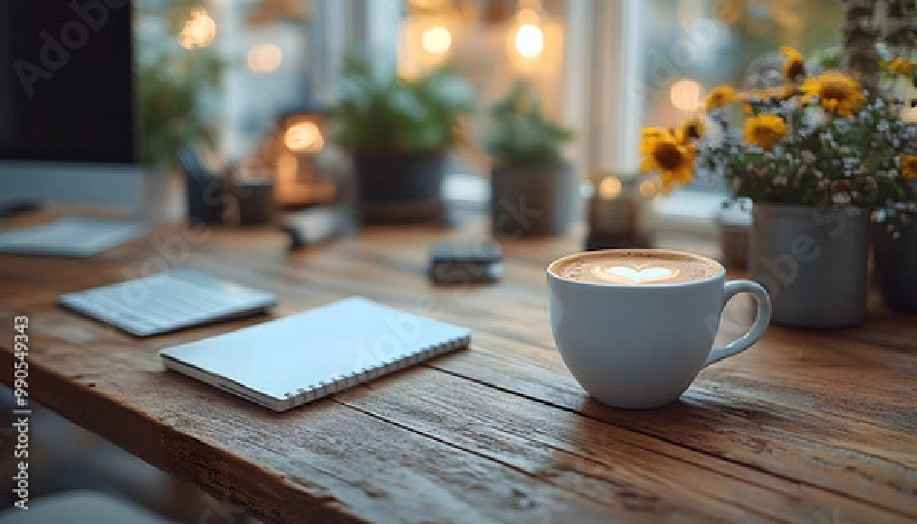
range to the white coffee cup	82.5 centimetres
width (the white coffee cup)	9.4 centimetres
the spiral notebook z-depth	94.2 centimetres
